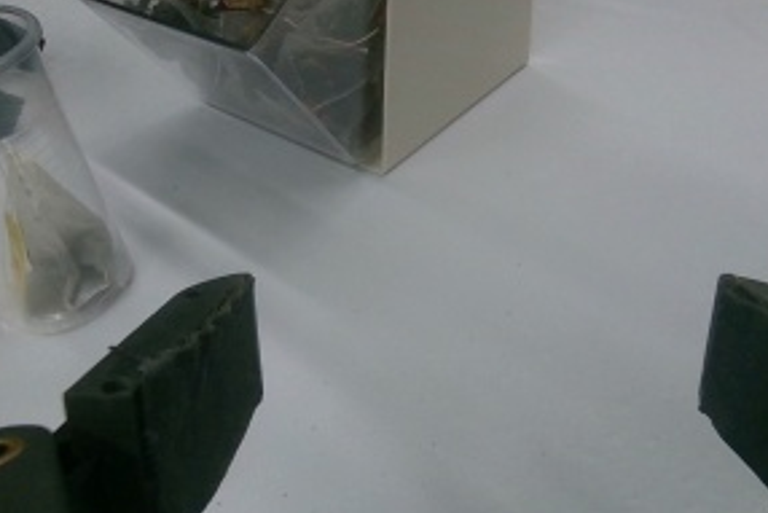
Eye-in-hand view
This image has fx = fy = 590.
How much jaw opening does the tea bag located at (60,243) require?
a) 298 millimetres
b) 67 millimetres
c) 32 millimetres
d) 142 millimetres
c) 32 millimetres
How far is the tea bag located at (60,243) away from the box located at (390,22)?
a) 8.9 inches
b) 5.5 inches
b) 5.5 inches
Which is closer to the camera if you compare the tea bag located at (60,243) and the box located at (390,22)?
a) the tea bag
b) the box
a) the tea bag
